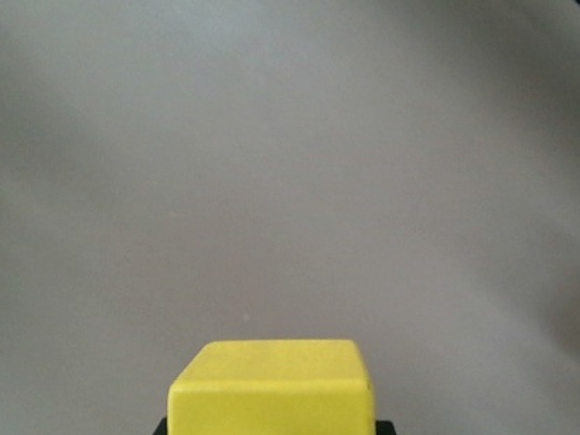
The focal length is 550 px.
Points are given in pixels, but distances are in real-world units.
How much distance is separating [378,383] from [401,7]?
38.2 cm

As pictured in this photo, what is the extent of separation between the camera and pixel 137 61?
56.8 centimetres

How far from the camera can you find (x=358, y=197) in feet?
1.825

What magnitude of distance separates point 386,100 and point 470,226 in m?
0.152

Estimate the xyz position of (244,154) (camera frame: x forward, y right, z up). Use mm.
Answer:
(564, -46, 63)

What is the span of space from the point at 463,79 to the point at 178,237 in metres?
0.329

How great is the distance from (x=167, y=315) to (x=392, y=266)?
0.242 metres

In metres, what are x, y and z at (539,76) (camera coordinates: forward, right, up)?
(0.533, 0.246, 0.138)

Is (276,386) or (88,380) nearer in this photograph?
(276,386)

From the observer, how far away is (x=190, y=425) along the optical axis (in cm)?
13.4

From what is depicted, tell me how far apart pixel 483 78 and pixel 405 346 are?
282 millimetres

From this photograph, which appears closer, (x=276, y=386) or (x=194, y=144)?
(x=276, y=386)

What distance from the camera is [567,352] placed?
54.6cm

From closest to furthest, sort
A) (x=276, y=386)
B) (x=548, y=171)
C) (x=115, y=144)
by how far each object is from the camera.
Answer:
(x=276, y=386)
(x=548, y=171)
(x=115, y=144)

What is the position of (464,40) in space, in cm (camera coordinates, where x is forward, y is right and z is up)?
(53.7, 17.2, 17.4)

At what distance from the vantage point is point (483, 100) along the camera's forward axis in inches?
21.23

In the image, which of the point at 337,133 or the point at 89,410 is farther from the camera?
the point at 89,410

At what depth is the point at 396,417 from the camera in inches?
22.31

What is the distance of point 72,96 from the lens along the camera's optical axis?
57.6cm

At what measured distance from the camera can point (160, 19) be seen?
0.564 meters

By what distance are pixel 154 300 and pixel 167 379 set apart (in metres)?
0.088

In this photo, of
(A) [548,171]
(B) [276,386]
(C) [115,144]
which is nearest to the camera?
(B) [276,386]

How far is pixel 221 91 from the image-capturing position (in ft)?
1.845
